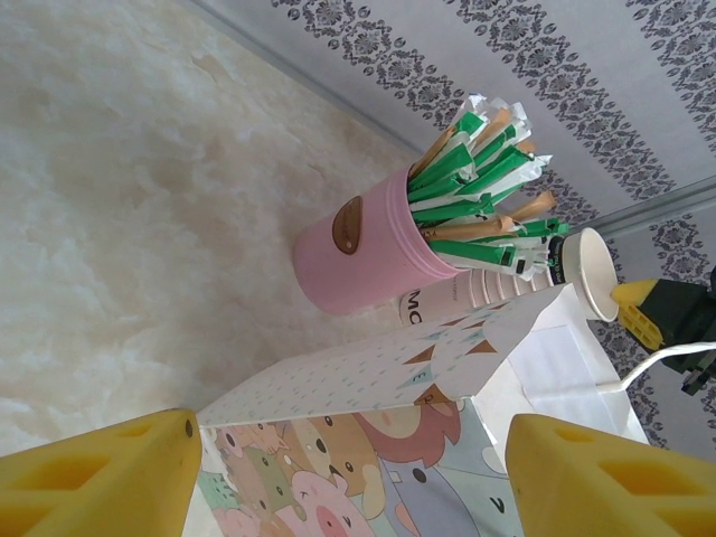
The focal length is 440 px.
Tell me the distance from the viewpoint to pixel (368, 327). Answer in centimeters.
50 cm
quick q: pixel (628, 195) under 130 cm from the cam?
yes
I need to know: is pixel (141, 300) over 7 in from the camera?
yes
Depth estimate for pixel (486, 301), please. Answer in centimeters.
44 cm
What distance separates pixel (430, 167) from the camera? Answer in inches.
13 in
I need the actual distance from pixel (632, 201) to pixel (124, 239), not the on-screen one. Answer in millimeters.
881 mm
